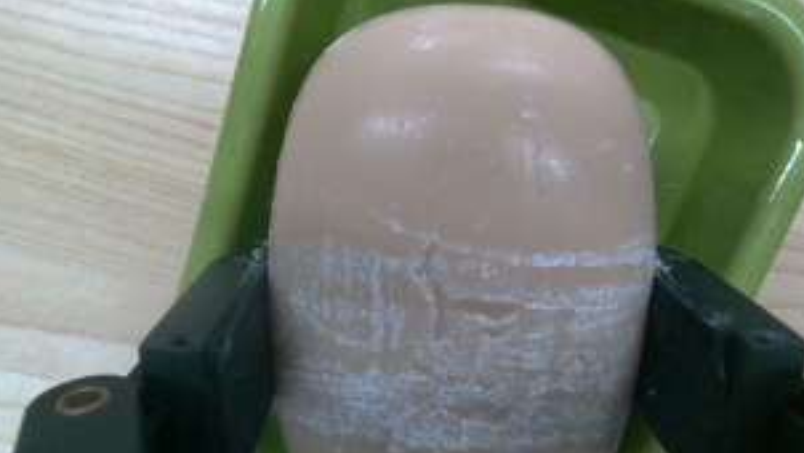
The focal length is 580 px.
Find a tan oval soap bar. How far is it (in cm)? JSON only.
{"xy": [464, 219], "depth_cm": 7.2}
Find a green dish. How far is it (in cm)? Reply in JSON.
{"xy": [714, 41], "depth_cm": 10.0}
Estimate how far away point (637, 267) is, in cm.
7.9
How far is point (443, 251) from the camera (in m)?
0.072
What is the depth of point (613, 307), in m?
0.078
